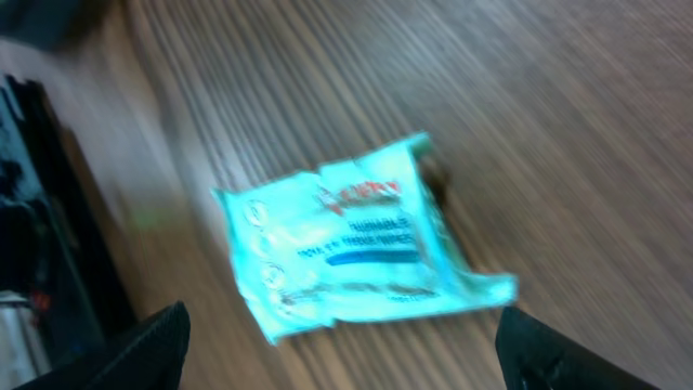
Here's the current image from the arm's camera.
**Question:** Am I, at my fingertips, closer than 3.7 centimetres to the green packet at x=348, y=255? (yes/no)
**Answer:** No.

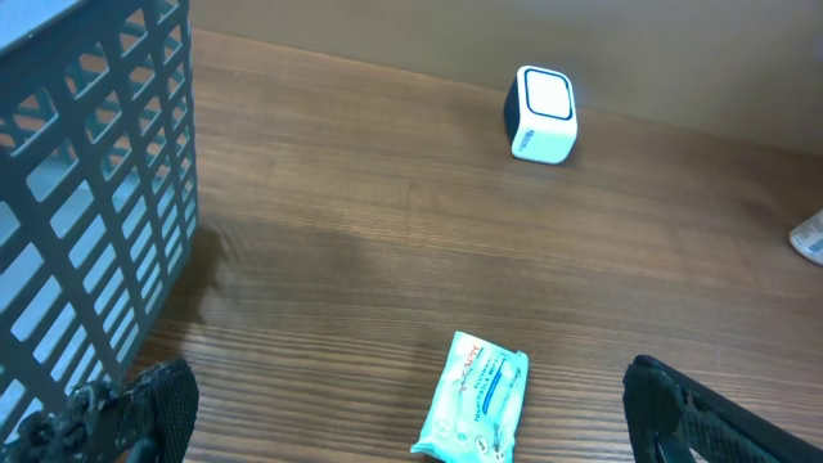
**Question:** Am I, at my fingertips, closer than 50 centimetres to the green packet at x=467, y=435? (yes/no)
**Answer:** Yes.

